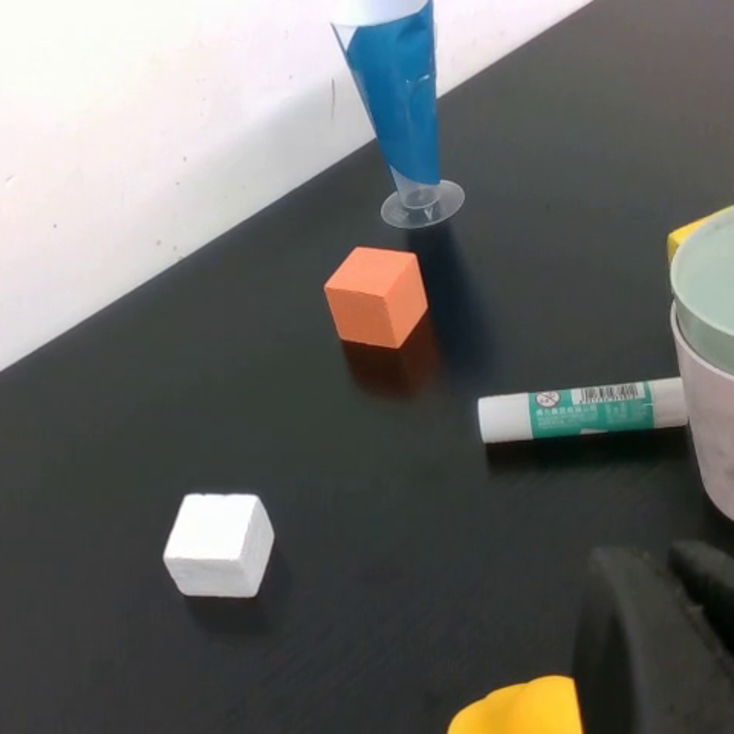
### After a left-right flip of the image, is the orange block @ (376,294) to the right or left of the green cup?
Right

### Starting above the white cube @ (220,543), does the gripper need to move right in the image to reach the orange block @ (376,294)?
Yes

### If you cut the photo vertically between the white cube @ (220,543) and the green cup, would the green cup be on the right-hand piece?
Yes

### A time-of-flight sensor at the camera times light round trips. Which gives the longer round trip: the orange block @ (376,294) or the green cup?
The orange block

